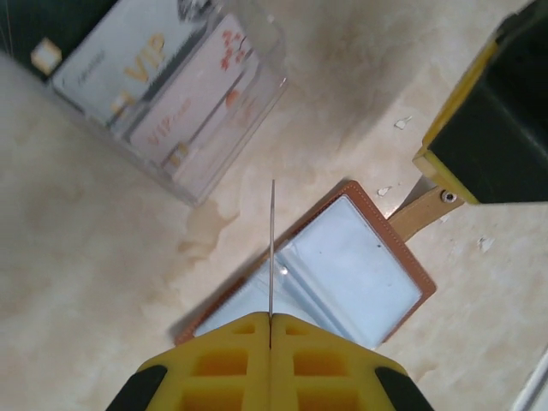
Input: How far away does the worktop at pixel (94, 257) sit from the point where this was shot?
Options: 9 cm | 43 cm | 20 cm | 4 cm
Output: 20 cm
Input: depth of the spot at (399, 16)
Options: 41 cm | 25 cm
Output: 25 cm
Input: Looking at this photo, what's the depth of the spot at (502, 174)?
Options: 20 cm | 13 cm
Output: 13 cm
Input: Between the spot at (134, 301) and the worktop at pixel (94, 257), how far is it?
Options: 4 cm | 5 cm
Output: 4 cm
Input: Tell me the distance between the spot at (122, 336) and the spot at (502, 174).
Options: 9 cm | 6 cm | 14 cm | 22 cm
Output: 22 cm
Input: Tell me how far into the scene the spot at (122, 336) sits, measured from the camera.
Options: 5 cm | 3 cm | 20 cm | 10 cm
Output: 20 cm
